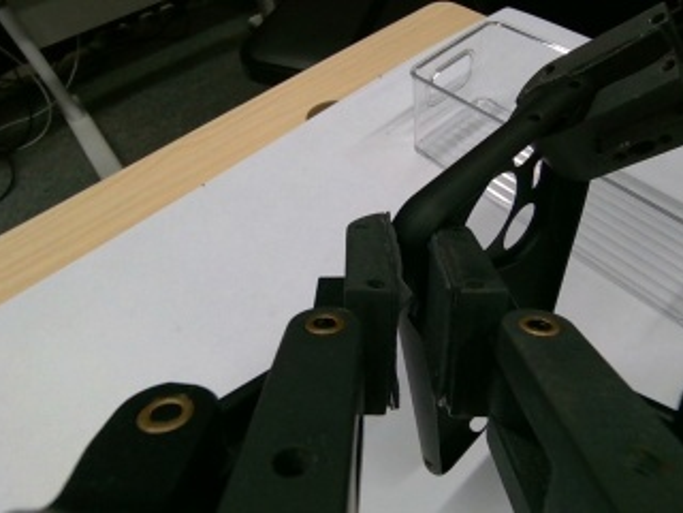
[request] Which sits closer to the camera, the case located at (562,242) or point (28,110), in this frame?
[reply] the case located at (562,242)
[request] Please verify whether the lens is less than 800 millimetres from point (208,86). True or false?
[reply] false
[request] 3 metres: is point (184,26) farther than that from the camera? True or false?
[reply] false
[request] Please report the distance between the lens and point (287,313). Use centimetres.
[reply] about 31.7 centimetres
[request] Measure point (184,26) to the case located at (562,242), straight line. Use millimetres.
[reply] about 2076 millimetres
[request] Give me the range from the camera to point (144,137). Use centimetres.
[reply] about 150.4 centimetres
